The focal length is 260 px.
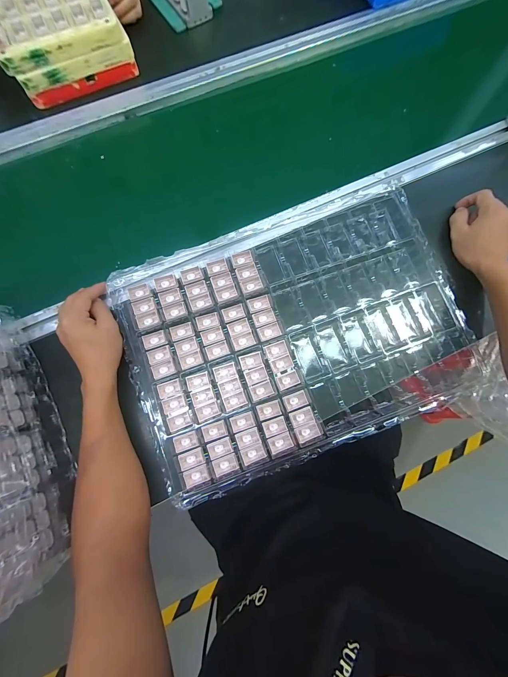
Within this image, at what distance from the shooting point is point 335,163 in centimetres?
73.7

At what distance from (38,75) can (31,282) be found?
0.393 m

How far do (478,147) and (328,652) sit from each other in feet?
2.432

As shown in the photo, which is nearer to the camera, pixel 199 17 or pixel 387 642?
pixel 387 642

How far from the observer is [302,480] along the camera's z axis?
1.558 feet

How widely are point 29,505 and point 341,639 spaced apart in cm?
35.3

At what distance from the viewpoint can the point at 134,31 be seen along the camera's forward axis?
0.522m

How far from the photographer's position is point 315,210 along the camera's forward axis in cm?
44.5

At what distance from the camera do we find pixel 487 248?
0.393 meters

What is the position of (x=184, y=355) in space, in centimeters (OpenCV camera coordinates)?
(-10.7, 2.5, 39.4)

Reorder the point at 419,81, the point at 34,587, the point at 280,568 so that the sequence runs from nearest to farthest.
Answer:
the point at 34,587
the point at 280,568
the point at 419,81

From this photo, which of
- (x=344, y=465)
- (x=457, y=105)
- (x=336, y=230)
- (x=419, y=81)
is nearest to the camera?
(x=336, y=230)

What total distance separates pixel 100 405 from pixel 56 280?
0.513m

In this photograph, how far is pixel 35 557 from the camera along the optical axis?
281 millimetres

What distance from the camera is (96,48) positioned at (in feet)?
1.438

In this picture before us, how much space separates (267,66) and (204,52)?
0.538 feet

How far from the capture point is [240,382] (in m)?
0.384

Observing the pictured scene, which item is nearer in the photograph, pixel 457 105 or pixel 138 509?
pixel 138 509

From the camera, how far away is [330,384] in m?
0.398

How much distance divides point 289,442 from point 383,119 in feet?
2.853

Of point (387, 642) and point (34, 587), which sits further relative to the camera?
point (34, 587)

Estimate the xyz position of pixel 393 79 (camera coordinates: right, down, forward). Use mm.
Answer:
(343, -636, 632)

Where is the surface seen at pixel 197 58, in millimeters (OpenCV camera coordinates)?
(-123, -612, 563)
